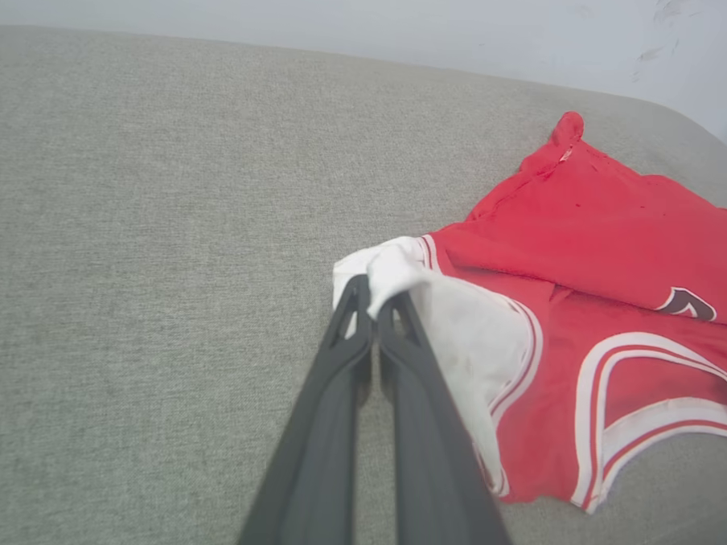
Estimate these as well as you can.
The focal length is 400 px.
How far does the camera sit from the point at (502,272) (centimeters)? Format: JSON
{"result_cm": 24.5}
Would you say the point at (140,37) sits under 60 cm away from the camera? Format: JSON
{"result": true}
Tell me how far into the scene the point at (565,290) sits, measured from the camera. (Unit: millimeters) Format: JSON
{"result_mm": 252}
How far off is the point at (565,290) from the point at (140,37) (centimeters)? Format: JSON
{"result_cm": 45.0}
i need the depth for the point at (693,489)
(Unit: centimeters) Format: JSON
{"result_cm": 21.3}
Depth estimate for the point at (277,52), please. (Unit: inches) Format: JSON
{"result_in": 15.9}
